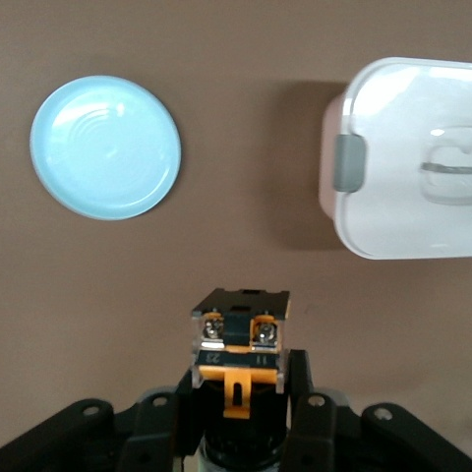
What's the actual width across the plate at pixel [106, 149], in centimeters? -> 19.0 cm
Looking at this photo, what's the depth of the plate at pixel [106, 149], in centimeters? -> 51.8 cm
